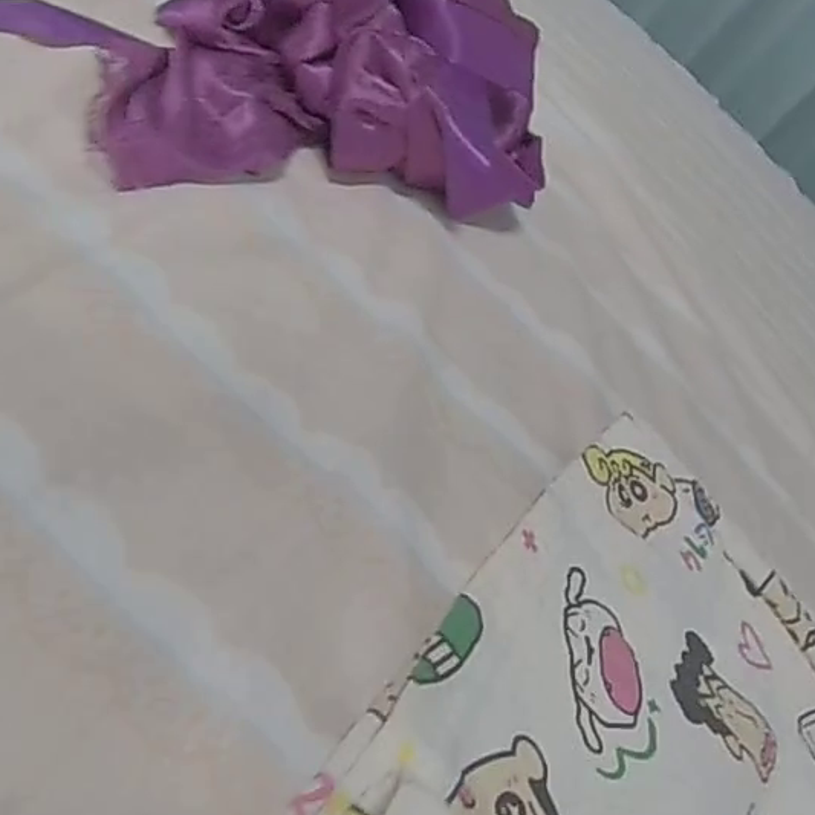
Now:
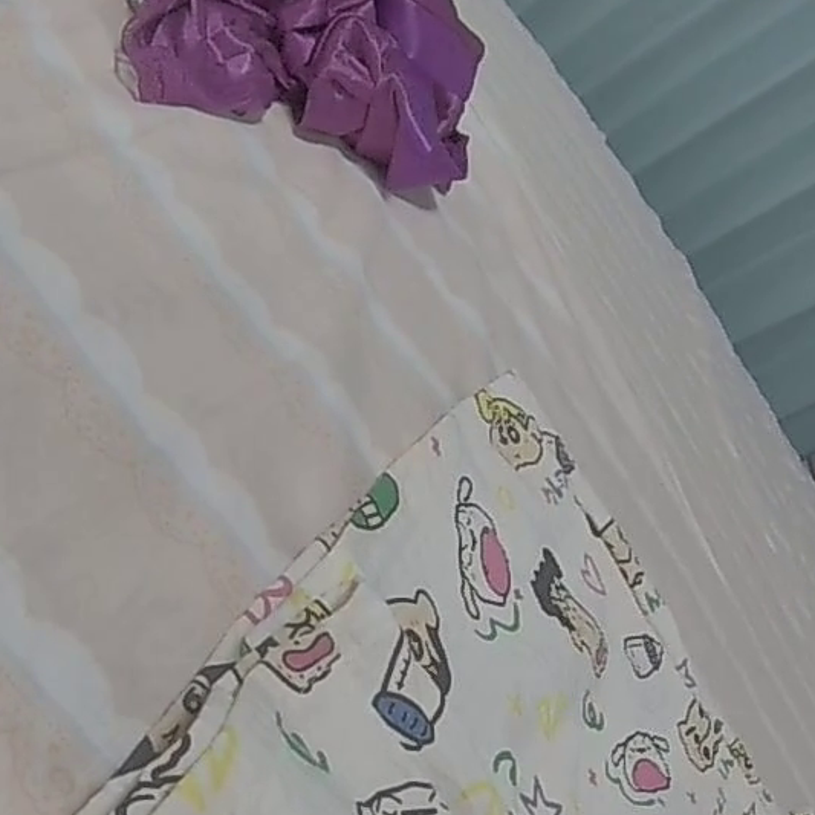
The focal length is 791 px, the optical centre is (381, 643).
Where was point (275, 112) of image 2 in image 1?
[301, 159]
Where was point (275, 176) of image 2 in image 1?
[304, 238]
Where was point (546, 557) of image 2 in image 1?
[690, 642]
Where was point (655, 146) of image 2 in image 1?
[777, 102]
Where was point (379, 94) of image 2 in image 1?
[414, 112]
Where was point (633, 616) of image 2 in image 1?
[808, 687]
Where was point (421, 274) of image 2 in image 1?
[504, 313]
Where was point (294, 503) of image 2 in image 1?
[338, 666]
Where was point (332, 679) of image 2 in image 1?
out of view
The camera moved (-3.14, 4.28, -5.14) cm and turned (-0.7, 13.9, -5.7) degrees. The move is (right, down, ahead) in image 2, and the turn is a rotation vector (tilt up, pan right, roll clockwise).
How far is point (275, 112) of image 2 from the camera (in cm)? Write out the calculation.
Match in image 1: (301, 159)
Lens distortion: too large to triangulate
Depth ≈ 33.0 cm
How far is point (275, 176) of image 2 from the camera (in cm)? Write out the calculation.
Match in image 1: (304, 238)
Lens distortion: too large to triangulate
Depth ≈ 30.5 cm
